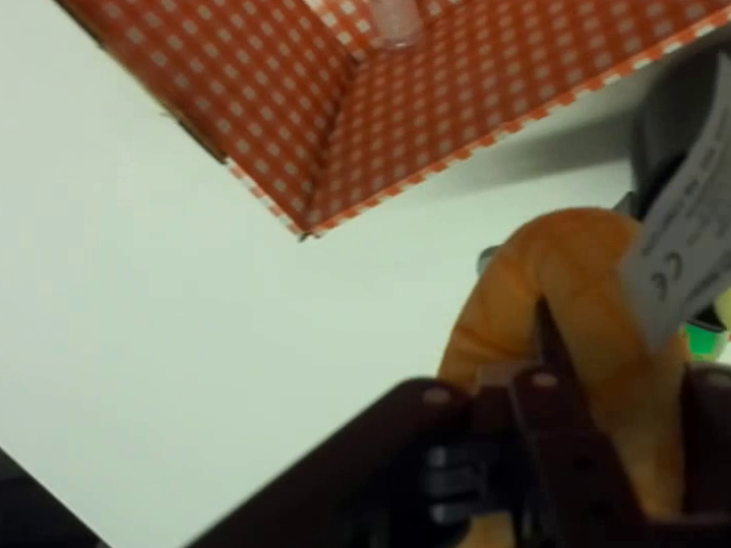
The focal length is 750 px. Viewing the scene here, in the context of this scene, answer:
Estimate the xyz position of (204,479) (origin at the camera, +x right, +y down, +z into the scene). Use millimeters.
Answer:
(-135, 175, 657)

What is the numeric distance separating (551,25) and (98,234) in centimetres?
31.5

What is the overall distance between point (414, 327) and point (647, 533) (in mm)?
403

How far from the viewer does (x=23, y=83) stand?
1.342ft

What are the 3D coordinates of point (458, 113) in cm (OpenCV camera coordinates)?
(3.6, -6.2, 28.2)

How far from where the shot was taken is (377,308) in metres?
0.479

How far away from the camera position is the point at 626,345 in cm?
13.7

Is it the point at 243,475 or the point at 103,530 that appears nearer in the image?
the point at 243,475

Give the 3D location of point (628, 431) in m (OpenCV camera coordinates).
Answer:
(0.047, 0.028, 0.130)

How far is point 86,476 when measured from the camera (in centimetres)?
68.0

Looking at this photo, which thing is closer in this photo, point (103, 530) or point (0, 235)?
point (0, 235)

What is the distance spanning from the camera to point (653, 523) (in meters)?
0.093

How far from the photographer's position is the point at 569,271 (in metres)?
0.151

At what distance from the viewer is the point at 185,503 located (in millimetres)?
690

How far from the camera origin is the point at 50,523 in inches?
100.49

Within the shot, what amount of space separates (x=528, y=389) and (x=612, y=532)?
0.042 metres

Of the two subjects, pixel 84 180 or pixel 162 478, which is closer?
pixel 84 180

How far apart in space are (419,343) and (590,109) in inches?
7.97

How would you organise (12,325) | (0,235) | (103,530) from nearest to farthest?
(0,235)
(12,325)
(103,530)

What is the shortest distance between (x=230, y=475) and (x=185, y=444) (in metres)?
0.050

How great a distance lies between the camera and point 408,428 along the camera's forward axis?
0.114 metres

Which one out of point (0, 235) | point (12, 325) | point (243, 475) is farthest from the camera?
point (243, 475)

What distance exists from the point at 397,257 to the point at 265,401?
18.4cm
